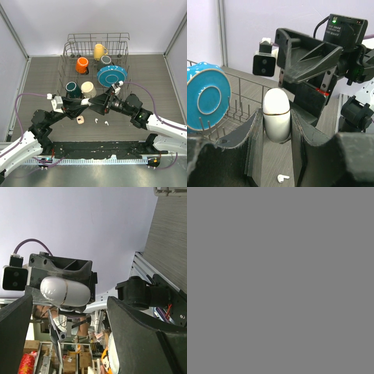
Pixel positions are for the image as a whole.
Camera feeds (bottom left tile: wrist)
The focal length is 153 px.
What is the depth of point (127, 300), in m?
0.412
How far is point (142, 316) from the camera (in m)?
0.090
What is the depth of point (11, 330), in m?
0.097
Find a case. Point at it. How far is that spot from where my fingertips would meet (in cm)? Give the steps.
Where the fingertips would meet: pixel (69, 298), depth ≈ 14.9 cm
Case: pixel (66, 291), depth ≈ 13.3 cm
Forward = object depth − fingertip depth = 13.3 − 14.9 = -1.6 cm
Right of the fingertips ≈ -0.3 cm
Down from the fingertips ≈ -0.8 cm
Straight-line distance = √(forward² + right² + down²) = √((-1.6)² + (-0.3)² + (-0.8)²) = 1.8 cm
